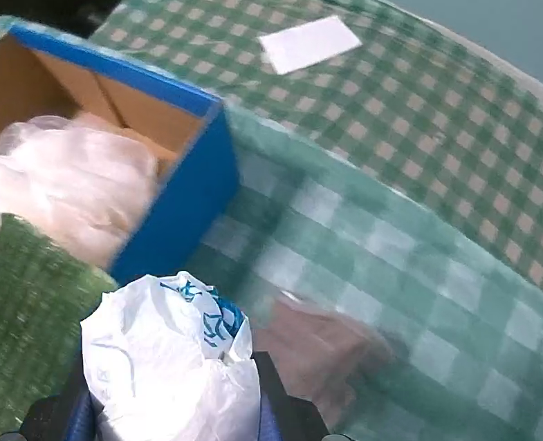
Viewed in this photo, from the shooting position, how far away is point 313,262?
12.71 inches

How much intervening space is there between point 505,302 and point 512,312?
0.011 meters

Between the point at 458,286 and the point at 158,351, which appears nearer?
the point at 158,351

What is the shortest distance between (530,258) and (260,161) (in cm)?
56.8

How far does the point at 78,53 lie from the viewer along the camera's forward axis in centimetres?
27.8

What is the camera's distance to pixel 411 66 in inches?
30.98

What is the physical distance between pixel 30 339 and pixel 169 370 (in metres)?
0.136

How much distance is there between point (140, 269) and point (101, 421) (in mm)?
169

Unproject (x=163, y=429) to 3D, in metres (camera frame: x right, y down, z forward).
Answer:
(-0.022, 0.045, 0.081)

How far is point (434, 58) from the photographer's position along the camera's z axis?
79.0cm

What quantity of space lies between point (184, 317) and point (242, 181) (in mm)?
258

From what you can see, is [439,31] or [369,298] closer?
[369,298]

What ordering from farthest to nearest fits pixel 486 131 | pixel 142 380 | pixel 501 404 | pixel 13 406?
pixel 486 131 > pixel 501 404 > pixel 13 406 > pixel 142 380

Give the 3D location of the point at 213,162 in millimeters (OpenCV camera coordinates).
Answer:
(-37, -38, 276)

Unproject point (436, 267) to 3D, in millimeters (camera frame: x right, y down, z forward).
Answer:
(131, 33, 318)

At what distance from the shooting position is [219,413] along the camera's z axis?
0.279 ft

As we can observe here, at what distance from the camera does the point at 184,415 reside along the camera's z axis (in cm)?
8.2

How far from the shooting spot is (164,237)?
26.0 centimetres

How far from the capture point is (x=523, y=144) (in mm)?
730

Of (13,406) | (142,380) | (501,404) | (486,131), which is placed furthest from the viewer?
(486,131)

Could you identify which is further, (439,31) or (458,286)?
(439,31)

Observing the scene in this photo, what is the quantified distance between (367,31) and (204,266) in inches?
27.69

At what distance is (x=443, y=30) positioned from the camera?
2.564 feet
